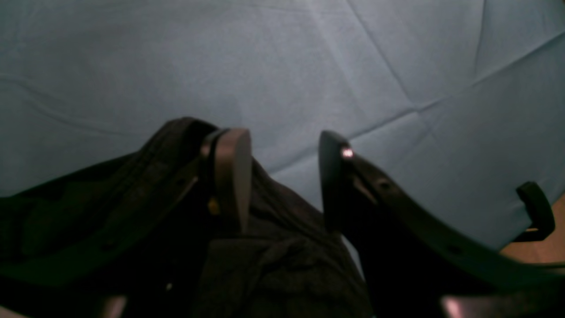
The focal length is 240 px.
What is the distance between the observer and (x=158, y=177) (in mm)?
187

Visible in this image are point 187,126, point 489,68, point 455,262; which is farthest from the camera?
point 489,68

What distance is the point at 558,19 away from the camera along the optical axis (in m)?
0.37

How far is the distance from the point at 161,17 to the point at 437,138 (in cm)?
35.0

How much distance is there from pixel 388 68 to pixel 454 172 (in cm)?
14.6

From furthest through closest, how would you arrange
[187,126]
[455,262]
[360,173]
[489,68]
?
[489,68], [187,126], [360,173], [455,262]

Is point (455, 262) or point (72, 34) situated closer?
point (455, 262)

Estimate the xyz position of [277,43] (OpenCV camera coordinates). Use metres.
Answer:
(-0.007, -0.139, 0.292)

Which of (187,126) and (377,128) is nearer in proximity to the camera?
(187,126)

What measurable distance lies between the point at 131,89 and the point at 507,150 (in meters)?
0.43

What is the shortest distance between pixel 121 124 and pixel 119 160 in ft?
0.13

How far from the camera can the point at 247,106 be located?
0.26 metres

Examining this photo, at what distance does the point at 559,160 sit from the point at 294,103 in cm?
33.8

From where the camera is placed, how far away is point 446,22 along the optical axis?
339 millimetres

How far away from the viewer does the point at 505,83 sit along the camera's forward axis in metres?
0.32

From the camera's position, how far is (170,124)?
0.20m

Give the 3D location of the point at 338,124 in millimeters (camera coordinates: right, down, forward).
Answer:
(62, -39, 270)

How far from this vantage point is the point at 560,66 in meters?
0.34

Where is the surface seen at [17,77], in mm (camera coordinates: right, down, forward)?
(-264, -82, 235)

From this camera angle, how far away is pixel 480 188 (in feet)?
0.88

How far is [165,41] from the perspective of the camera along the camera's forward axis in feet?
0.89

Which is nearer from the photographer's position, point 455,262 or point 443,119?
point 455,262

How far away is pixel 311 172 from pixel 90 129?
21.9 cm
